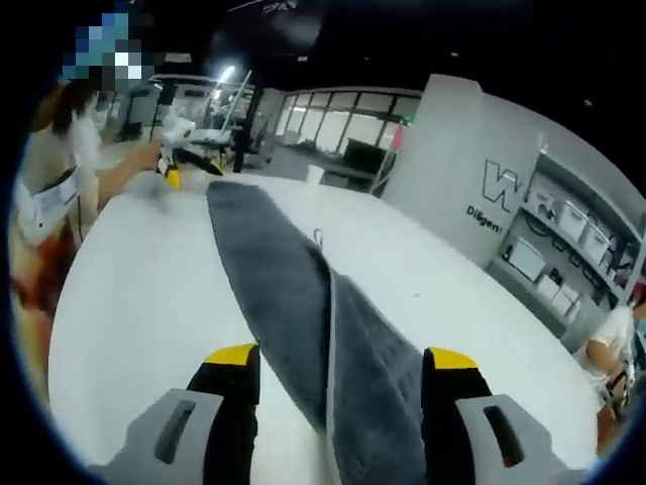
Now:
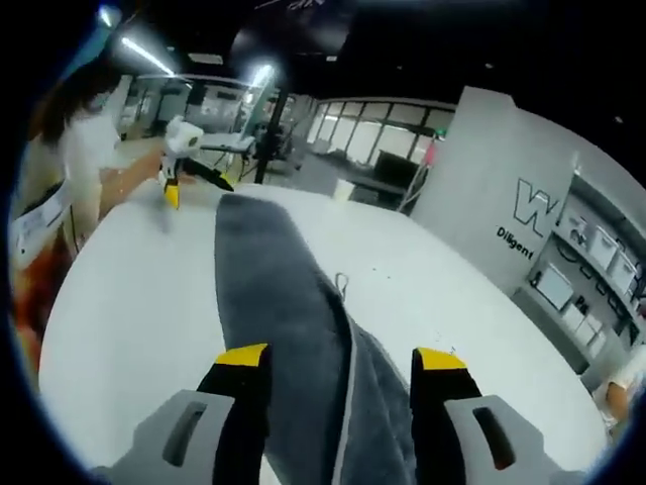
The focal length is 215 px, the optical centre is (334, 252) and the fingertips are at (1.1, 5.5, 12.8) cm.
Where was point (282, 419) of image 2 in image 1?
[281, 355]
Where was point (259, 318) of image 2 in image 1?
[259, 273]
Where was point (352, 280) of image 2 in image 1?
[329, 240]
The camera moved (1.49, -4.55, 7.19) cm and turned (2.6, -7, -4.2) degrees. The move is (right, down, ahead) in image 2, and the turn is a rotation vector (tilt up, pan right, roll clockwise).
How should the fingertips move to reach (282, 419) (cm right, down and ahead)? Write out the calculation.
Match in image 1: (281, 355)
Lens distortion: too large to triangulate
Depth by eye: about 14.0 cm
Right of the camera: about -4.6 cm
Down from the camera: about 14.6 cm
From the fingertips = (right, down, depth) - fingertips = (-4.6, 14.6, 14.0) - (1.1, 5.5, 12.8) = (-5.7, 9.1, 1.2) cm
Would closing now pinch that exact spot? no
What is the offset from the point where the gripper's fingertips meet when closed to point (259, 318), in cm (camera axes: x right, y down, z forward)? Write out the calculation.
Match in image 1: (259, 273)
Lens distortion: too large to triangulate
Depth by eye: about 23.2 cm
Right of the camera: about -8.8 cm
Down from the camera: about 7.8 cm
From the fingertips = (right, down, depth) - fingertips = (-8.8, 7.8, 23.2) - (1.1, 5.5, 12.8) = (-9.9, 2.3, 10.4) cm
Would closing now pinch that exact spot? no
